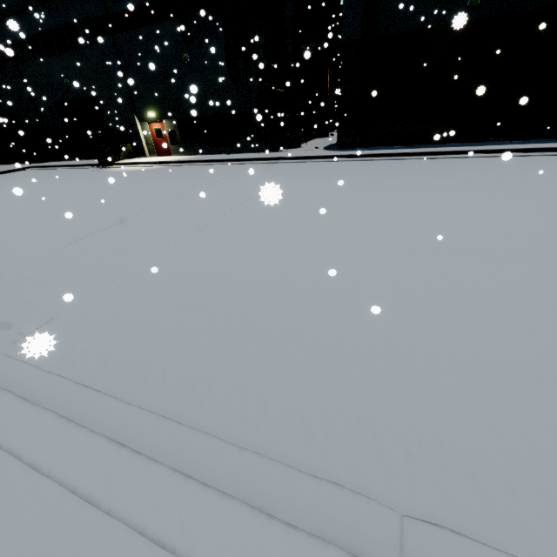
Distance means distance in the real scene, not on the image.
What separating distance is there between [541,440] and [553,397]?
551 millimetres

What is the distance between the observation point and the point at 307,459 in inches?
89.7

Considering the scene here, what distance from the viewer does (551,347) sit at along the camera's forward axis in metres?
3.04

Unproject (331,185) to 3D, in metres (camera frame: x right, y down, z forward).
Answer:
(1.92, -3.37, 10.13)

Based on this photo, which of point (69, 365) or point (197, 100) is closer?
point (69, 365)

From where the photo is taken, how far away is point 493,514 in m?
1.88

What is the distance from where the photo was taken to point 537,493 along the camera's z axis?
6.40 feet

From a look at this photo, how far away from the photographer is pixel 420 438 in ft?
7.68

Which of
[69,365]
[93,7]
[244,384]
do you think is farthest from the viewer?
[93,7]

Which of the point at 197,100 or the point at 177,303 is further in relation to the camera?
the point at 197,100

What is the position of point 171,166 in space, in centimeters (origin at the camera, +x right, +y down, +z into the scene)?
(-699, -733, 1825)

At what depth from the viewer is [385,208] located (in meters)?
7.48

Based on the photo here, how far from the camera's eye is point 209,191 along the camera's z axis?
11102mm

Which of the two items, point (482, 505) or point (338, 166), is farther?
point (338, 166)

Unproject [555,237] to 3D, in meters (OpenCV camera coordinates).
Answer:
(5.21, -0.78, 5.23)

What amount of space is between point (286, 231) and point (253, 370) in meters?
4.11

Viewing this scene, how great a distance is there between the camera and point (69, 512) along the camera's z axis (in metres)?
1.87

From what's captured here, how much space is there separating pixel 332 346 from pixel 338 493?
4.99 feet

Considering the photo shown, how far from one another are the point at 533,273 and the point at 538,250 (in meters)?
0.99

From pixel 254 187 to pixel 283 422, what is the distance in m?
9.77

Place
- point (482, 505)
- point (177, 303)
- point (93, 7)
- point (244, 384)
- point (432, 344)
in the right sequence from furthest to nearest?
1. point (93, 7)
2. point (177, 303)
3. point (432, 344)
4. point (244, 384)
5. point (482, 505)

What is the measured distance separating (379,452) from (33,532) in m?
2.46

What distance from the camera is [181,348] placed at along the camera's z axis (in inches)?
138
